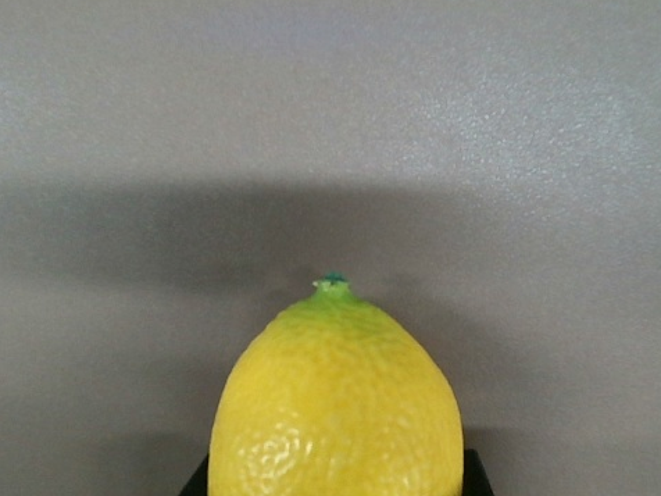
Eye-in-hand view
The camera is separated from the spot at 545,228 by 147 mm.
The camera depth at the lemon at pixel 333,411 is 109 mm.
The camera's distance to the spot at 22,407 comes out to 174 mm.
